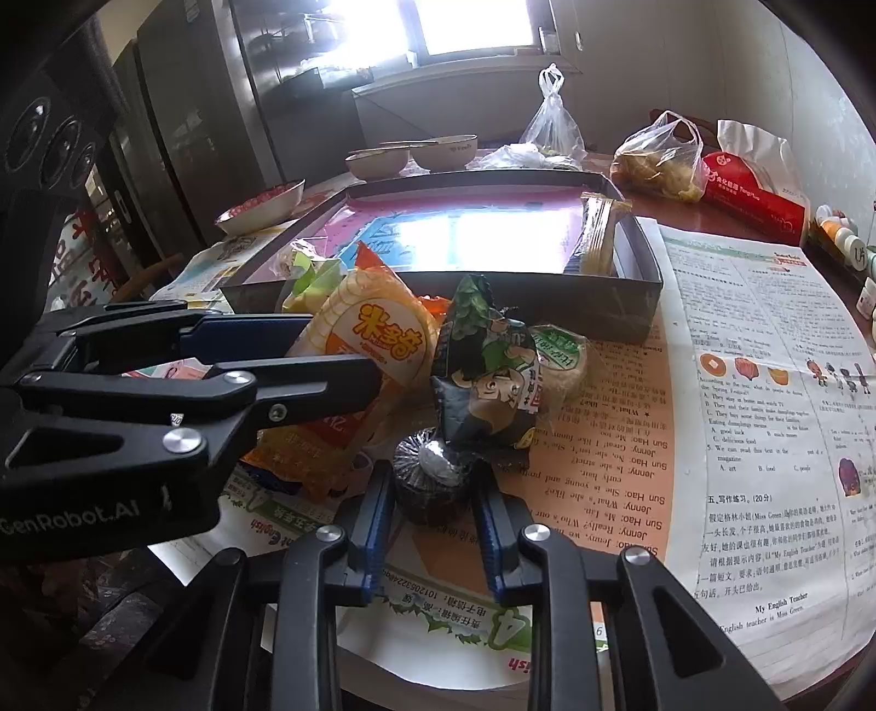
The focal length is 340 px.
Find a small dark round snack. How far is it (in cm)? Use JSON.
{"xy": [430, 475], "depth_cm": 9.8}
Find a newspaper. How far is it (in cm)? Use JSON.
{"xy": [637, 462], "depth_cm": 11.8}
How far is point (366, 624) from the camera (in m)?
0.10
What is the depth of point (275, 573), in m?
0.06
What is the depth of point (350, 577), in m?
0.07
